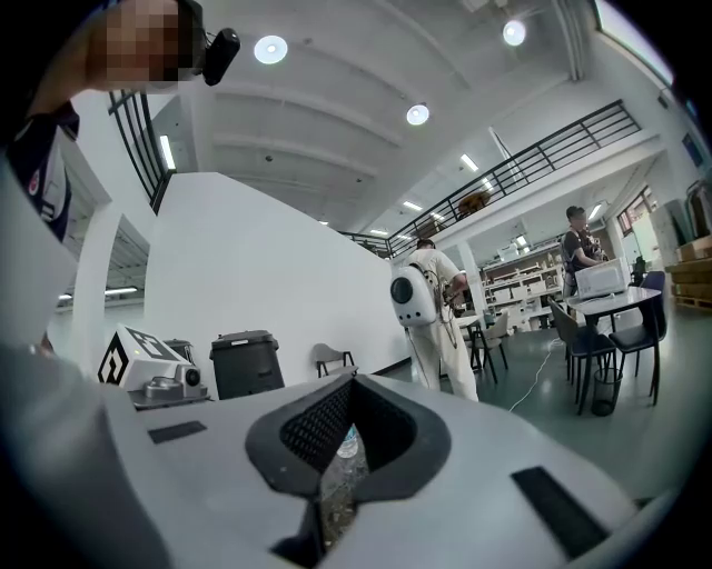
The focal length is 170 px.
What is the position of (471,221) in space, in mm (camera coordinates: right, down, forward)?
(2380, -1376, 2976)

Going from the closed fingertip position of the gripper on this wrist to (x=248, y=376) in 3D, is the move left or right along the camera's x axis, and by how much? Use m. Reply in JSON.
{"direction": "left", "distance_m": 0.761}

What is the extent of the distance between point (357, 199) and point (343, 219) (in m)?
1.07

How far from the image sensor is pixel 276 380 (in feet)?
3.65

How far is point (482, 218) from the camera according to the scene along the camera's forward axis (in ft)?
9.19

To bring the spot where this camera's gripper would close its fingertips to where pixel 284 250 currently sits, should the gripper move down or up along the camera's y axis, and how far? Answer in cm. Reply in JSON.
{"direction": "up", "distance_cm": 49.9}

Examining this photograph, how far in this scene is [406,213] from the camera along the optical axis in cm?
600.1

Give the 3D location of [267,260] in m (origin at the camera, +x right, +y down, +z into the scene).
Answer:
(-0.991, -0.303, 1.735)

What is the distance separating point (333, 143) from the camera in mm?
3656

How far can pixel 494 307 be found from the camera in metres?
2.92

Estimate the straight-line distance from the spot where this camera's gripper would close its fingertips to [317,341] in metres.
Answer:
1.94

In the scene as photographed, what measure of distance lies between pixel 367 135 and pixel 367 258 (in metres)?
3.62

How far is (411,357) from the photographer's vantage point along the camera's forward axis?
2812 mm

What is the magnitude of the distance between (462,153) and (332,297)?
5214 mm

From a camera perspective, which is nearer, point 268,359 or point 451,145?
point 268,359

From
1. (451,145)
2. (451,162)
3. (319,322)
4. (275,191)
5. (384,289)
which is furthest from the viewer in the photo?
(275,191)

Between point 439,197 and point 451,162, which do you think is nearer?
point 451,162

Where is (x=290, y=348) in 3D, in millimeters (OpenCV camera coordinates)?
(-703, 651, 1679)

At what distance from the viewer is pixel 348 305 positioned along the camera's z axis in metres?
2.31

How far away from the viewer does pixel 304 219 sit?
86.65 inches

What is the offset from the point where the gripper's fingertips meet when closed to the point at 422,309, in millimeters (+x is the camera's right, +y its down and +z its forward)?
(418, 84, 903)

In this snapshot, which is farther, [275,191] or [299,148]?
[275,191]

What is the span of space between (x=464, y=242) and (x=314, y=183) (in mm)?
4588

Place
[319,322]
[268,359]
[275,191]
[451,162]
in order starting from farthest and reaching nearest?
1. [275,191]
2. [451,162]
3. [319,322]
4. [268,359]

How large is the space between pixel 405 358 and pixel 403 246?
11.496ft

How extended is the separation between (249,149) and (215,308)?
14.699 feet

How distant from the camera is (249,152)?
3267 mm
